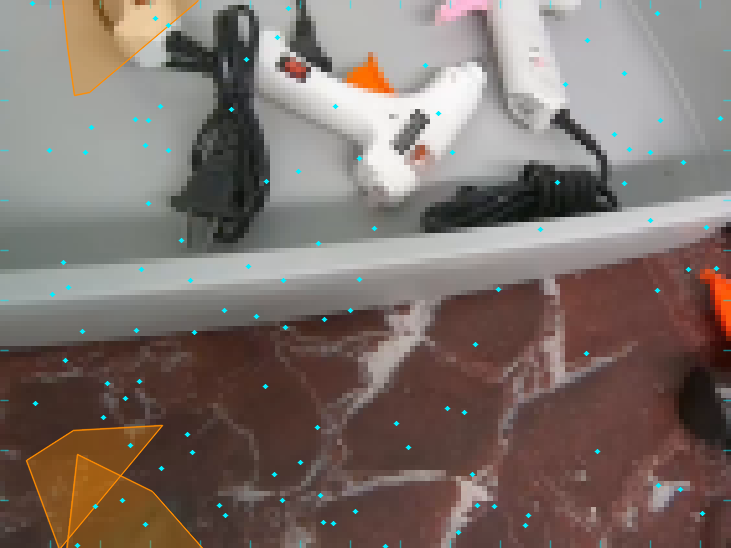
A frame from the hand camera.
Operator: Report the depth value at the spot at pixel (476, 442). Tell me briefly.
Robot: Its depth is about 0.271 metres.
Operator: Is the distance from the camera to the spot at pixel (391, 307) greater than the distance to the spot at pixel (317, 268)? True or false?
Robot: true
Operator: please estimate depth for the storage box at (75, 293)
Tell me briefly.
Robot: About 0.181 metres.
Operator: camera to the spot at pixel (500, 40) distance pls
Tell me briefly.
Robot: I'd say 0.345 metres.
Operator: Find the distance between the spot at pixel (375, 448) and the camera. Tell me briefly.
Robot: Approximately 0.265 metres.
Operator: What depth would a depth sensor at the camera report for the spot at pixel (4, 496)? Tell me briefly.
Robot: 0.245 metres.
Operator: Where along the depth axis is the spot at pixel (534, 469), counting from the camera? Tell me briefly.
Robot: 0.269 metres or so.
